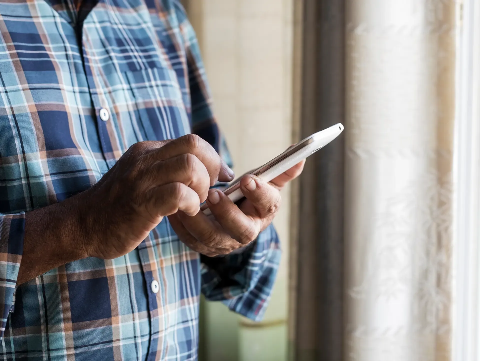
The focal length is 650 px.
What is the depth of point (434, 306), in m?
0.719
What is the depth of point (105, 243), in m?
0.531
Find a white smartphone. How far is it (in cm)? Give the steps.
Location: (285, 160)
Edges: (202, 210), (342, 126)
Span in pixels = sqrt((342 - 202)**2 + (210 - 126)**2) = 163 px
Real span ~ 14.0 cm
Depth = focal length * real span / span in pixels = 650 * 14.0 / 163 = 55.8 cm
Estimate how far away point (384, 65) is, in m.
0.727
